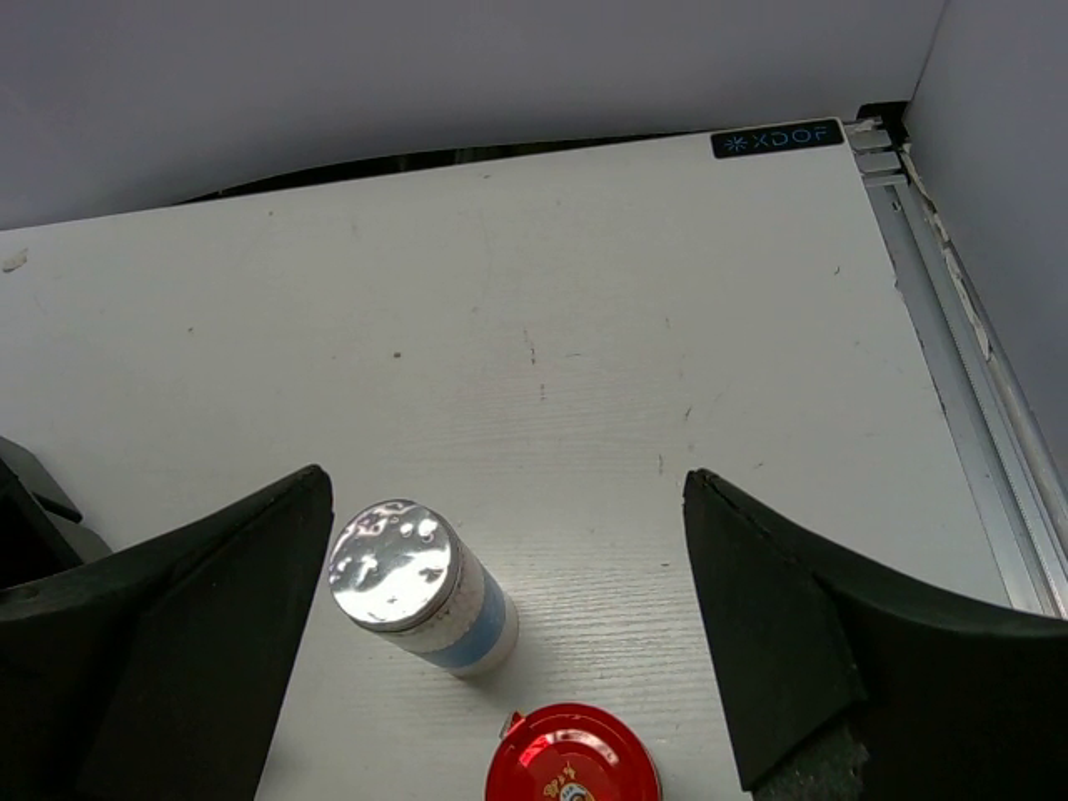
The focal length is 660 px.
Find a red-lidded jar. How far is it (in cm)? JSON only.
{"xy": [571, 760], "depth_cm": 24.3}
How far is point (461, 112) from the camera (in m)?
0.628
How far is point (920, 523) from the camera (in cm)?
39.6
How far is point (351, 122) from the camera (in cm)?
63.7
